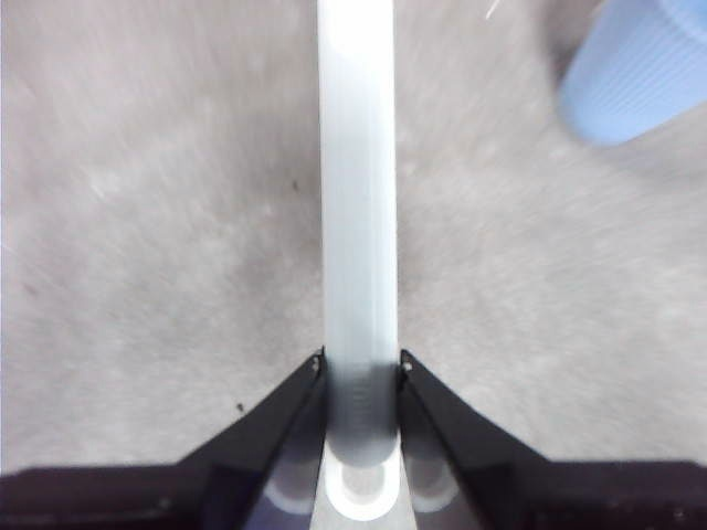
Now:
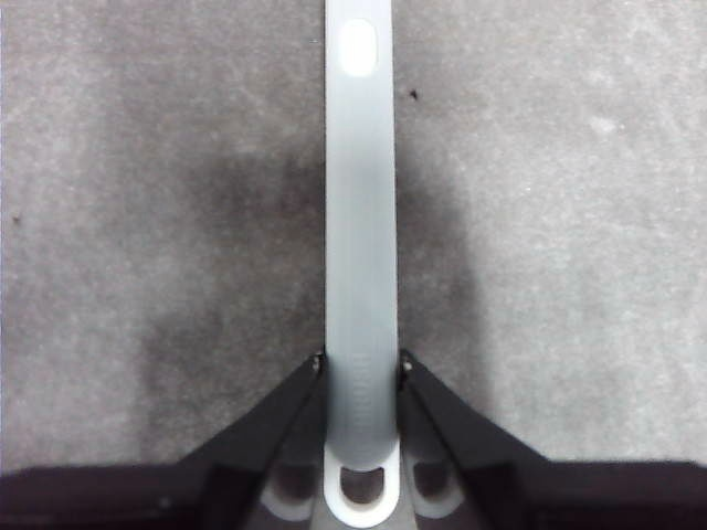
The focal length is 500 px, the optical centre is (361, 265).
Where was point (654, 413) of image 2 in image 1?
[467, 324]
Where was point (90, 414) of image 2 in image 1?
[176, 396]
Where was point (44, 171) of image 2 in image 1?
[120, 287]
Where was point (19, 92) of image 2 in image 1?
[95, 251]
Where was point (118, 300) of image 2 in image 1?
[174, 340]
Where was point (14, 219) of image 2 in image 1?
[114, 315]
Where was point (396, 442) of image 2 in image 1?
moved
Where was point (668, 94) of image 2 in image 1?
[449, 136]
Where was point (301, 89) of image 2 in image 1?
[235, 204]
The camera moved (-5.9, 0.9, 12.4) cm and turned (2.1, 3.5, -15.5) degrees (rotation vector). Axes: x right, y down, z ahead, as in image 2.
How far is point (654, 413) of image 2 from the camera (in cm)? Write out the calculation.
Match in image 1: (467, 324)
Lens distortion: small
Without the rotation = (467, 324) rotated by (-2.1, -3.5, 15.5) degrees = (414, 364)
Parallax in x = 414 − 654 = -240 px
Pixels from centre = 414 − 361 = 53 px
Depth = (focal length × move right − pixels from centre × move ahead) ÷ parallax = (500 × (-5.9) − 53 × 12.4) ÷ (-240) = (-2950 − 657.2) ÷ (-240) = -3607.2 ÷ (-240) = 15.0 cm
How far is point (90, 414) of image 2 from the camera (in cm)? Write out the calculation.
Match in image 1: (176, 396)
Lens distortion: small
Without the rotation = (176, 396) rotated by (-2.1, -3.5, 15.5) degrees = (107, 359)
Parallax in y = 359 − 414 = -55 px
Pixels from centre = 359 − 265 = 94 px
Depth = (focal length × move down − pixels from centre × move ahead) ÷ parallax = (500 × 0.9 − 94 × 12.4) ÷ (-55) = (450 − 1165.6) ÷ (-55) = -715.6 ÷ (-55) = 13.0 cm
